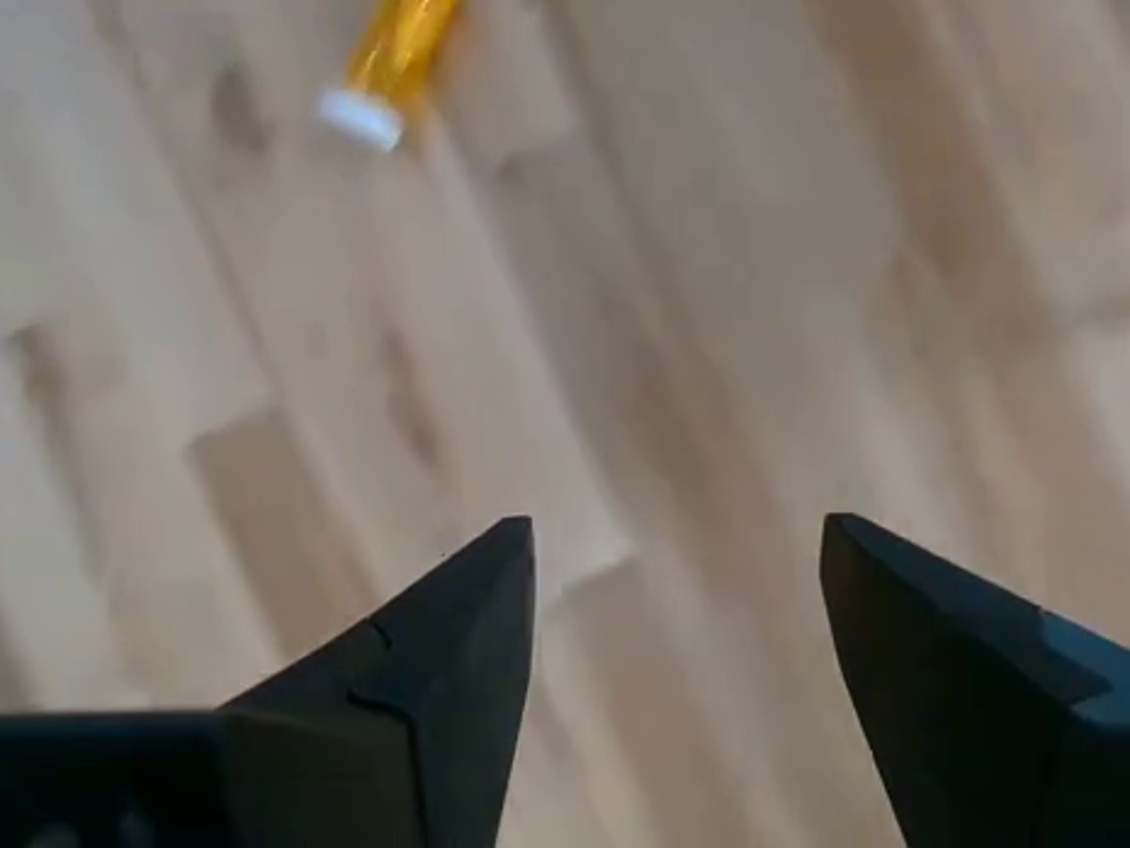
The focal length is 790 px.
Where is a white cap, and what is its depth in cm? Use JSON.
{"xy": [353, 110], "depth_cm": 25.2}
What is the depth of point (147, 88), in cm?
27.9
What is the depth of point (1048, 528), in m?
0.27
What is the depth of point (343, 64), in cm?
27.5
